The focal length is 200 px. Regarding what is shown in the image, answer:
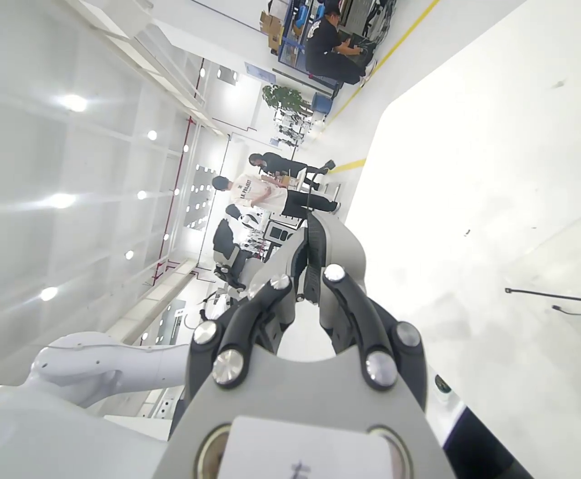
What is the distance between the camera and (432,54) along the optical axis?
171.3 centimetres

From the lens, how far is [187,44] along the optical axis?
14.457 ft

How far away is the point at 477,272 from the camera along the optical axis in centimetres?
28.1

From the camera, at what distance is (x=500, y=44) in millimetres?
341

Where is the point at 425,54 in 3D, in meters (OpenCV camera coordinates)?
(1.057, -1.521, 1.812)

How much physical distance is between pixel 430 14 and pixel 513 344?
2.825 metres

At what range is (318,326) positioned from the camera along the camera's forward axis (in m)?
2.385

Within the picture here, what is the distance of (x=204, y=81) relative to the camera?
20.376 feet

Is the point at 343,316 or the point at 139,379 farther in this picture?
the point at 139,379

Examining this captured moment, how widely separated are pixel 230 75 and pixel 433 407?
807.7 centimetres

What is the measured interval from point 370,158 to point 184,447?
0.764m

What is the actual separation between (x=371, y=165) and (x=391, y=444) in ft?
2.331

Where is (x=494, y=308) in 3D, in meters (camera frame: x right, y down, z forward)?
(0.231, 0.105, 0.251)

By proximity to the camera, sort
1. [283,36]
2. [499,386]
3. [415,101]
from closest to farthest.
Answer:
[499,386]
[415,101]
[283,36]

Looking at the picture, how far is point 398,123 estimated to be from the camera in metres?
0.591

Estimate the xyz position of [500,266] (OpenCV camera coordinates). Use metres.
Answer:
(0.245, 0.054, 0.257)

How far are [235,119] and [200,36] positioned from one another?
249.6cm

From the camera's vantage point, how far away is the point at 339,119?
13.317ft

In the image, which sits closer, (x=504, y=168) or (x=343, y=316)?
(x=343, y=316)

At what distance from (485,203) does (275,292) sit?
0.352 meters

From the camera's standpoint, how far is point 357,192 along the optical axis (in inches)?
28.91

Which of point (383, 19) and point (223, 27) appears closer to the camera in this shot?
point (383, 19)

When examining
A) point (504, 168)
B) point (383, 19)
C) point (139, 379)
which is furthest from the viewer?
point (383, 19)
